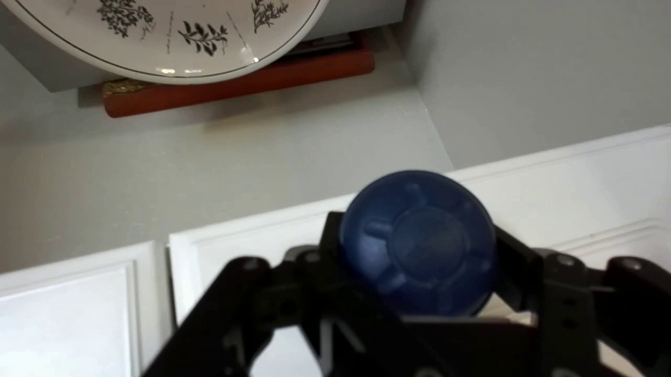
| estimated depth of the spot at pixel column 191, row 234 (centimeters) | 19.6 |
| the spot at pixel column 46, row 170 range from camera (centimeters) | 57.5 |
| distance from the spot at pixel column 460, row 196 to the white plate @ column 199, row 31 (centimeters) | 48.1 |
